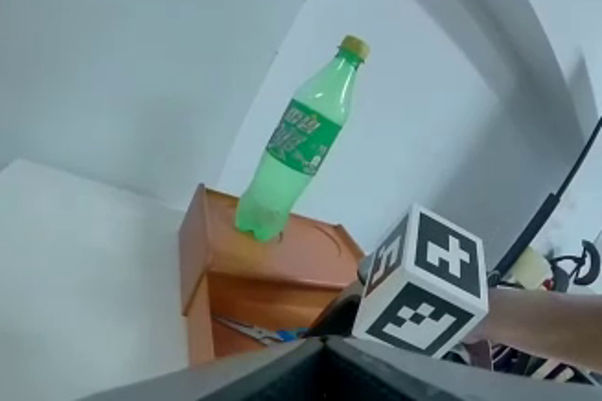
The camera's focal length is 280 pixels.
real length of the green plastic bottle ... 9.1 inches
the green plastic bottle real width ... 2.2 inches
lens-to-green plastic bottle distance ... 10.2 inches
